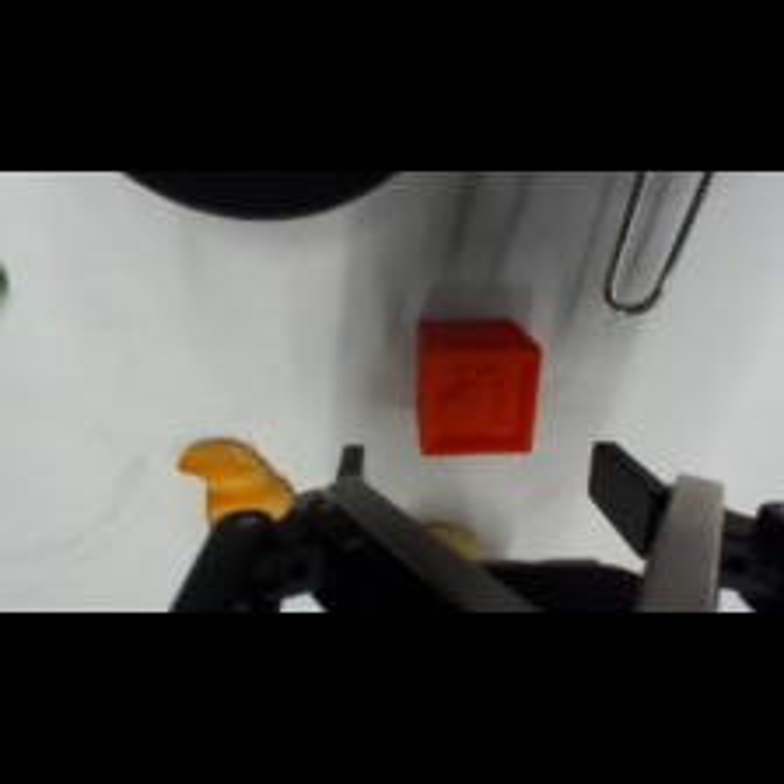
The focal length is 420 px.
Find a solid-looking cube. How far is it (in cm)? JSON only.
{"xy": [477, 383], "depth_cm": 19.8}
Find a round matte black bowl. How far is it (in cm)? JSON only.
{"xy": [229, 194], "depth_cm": 16.8}
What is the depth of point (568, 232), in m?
0.219
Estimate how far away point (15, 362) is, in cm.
24.9
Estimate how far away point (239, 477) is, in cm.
26.1
